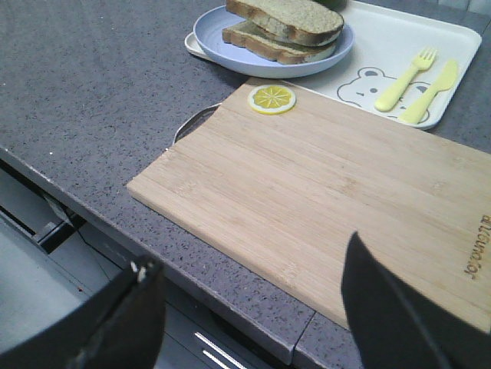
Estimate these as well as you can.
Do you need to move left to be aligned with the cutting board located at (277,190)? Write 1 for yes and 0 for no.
0
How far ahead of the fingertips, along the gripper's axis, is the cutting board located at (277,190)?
About 24.3 centimeters.
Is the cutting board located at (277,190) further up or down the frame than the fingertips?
Up.
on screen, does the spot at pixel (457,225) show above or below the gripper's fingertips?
Above.
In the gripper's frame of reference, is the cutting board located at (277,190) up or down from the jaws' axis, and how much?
Down 7.2 centimeters.
